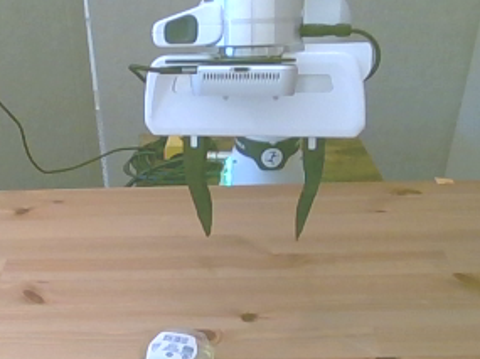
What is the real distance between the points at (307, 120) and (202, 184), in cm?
11.5
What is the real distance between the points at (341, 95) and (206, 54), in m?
0.122
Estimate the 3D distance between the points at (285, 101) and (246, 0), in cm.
9.4
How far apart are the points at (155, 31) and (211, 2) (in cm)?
5.5
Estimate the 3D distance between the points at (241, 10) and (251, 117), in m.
0.094
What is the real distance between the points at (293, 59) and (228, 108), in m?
0.071
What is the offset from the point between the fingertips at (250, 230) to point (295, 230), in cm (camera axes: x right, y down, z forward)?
4.0, 0.0, -2.4
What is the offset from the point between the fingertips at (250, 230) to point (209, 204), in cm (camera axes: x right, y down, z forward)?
-3.9, -2.5, 0.3
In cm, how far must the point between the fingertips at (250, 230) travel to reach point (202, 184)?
6.5
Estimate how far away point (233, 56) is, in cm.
57.3
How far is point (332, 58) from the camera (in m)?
0.562
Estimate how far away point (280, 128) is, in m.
0.592
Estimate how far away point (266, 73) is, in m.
0.582
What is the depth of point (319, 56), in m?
0.564
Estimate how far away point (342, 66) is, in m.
0.561
